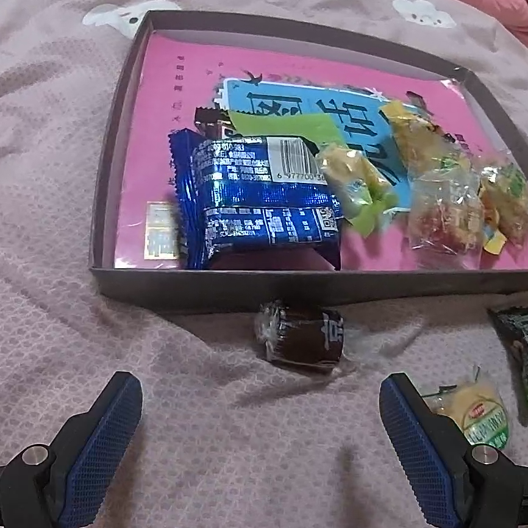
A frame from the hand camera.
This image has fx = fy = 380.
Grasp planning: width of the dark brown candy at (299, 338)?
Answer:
~2.4 centimeters
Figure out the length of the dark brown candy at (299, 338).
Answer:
~3.5 centimeters
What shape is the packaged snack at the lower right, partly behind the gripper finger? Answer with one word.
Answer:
Round
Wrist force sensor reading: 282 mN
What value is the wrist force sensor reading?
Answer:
The wrist force sensor reads 282 mN.
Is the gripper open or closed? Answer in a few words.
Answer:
It is open.
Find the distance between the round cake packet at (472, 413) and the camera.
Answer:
~13.4 centimeters
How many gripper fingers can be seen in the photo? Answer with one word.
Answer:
Two
